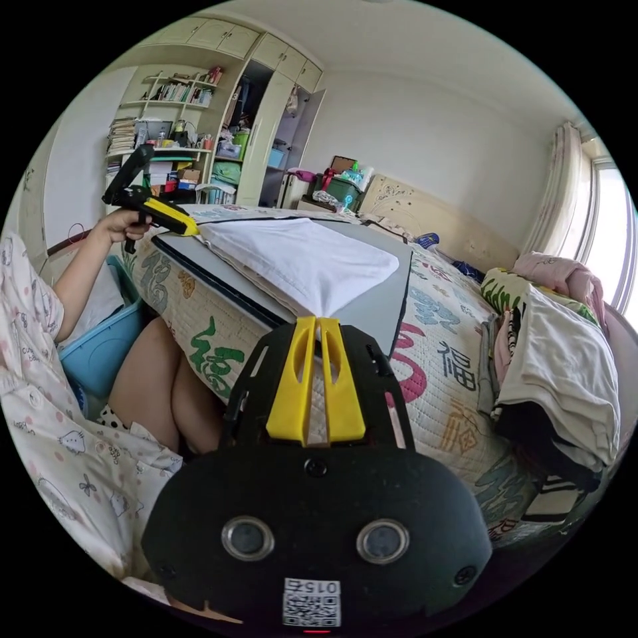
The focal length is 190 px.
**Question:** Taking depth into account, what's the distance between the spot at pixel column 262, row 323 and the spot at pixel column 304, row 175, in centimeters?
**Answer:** ~332.2 centimeters

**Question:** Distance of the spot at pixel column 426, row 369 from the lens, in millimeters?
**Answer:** ~298 millimeters

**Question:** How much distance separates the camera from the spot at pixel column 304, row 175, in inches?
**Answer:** ~99.5 inches

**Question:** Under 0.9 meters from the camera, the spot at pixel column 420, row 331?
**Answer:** yep

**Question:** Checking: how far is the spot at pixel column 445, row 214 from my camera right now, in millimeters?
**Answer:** ~2233 millimeters

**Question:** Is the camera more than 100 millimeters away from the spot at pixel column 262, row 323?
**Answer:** yep

